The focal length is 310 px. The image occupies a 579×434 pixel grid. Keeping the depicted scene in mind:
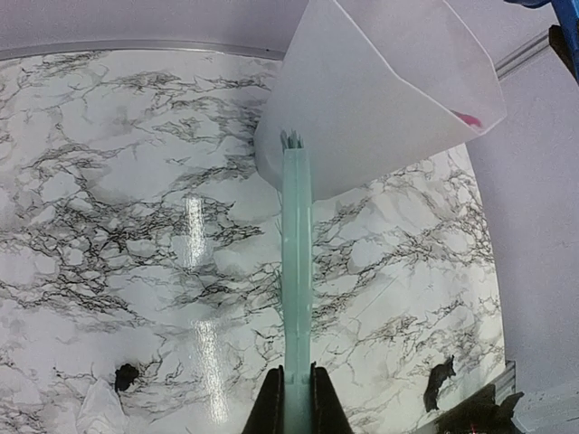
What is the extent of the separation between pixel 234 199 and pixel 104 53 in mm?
337

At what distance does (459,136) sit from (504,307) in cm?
66.0

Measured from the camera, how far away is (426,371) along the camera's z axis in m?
0.472

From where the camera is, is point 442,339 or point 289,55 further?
point 442,339

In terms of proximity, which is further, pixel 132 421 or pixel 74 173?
pixel 74 173

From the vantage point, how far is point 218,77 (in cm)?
45.1

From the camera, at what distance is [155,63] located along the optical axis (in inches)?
16.20

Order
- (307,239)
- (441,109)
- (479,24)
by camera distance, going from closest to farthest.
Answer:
1. (307,239)
2. (441,109)
3. (479,24)

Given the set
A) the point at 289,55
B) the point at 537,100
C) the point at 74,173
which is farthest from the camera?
the point at 537,100

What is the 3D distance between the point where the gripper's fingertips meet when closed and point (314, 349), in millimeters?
336

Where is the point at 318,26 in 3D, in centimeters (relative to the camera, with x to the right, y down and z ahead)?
(1.8, -14.9, 19.9)

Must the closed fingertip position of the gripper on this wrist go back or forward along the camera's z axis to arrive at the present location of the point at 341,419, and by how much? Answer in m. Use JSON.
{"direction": "back", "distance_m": 0.029}

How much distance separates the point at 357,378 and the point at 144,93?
541 mm

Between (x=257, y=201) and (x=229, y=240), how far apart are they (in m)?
0.070

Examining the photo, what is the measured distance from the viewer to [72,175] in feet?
1.083

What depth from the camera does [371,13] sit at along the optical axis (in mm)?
291

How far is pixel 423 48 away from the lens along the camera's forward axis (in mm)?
310

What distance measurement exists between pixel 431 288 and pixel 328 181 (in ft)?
1.028

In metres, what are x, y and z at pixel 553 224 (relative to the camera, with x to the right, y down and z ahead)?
(0.585, 0.004, 0.523)

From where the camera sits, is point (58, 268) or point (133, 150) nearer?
point (58, 268)

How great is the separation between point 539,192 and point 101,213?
0.847 meters

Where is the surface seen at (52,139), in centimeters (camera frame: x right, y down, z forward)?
(-34.3, -11.7, 32.5)

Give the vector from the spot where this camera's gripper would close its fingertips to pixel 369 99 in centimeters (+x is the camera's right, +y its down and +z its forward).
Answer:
(5.3, -14.3, 11.2)

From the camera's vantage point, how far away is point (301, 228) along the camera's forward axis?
9.3 centimetres

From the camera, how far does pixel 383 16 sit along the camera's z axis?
0.295 m

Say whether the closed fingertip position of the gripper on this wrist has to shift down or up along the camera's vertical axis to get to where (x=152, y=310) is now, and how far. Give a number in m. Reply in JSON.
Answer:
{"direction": "down", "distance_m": 0.055}

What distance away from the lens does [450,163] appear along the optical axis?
0.630 m
